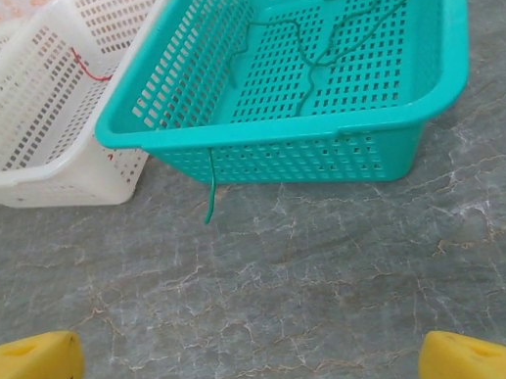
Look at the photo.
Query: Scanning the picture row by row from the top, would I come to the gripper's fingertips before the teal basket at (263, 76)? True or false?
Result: False
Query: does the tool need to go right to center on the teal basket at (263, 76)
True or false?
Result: True
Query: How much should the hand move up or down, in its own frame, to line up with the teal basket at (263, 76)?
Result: Up 0.015 m
